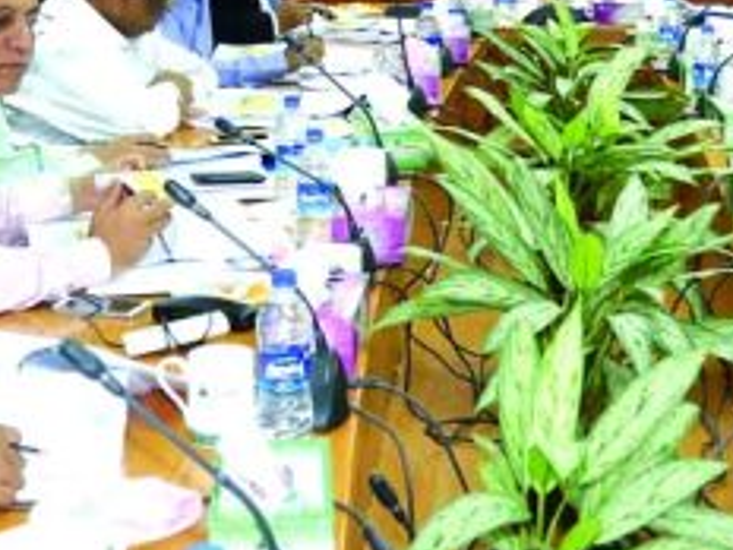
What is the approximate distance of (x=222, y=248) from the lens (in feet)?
12.5

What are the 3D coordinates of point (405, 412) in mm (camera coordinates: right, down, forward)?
(54, 187, 3600)

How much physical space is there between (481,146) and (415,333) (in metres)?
0.52

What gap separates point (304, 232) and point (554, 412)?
144 centimetres

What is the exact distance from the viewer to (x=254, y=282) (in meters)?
3.43

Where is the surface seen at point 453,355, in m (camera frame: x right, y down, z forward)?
(0.13, 0.12, 3.93)

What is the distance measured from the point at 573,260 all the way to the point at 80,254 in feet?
2.84

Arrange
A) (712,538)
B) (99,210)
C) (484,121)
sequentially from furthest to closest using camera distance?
1. (484,121)
2. (99,210)
3. (712,538)

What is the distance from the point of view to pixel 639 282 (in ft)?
9.62

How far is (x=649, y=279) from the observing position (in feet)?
9.68

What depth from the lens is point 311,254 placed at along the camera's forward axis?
316cm

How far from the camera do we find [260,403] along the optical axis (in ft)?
9.03

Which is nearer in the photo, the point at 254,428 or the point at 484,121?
the point at 254,428

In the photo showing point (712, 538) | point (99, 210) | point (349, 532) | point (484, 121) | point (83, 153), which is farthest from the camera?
point (484, 121)

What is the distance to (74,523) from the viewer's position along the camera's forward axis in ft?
7.64

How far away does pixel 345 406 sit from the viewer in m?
2.84

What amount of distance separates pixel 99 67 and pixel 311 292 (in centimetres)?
196

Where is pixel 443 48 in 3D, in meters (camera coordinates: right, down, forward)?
(0.19, -0.55, 6.37)

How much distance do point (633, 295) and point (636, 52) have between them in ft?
5.20

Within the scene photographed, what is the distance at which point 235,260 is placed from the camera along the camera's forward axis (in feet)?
12.2

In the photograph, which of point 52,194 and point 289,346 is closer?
point 289,346

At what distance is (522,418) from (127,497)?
1.50 feet
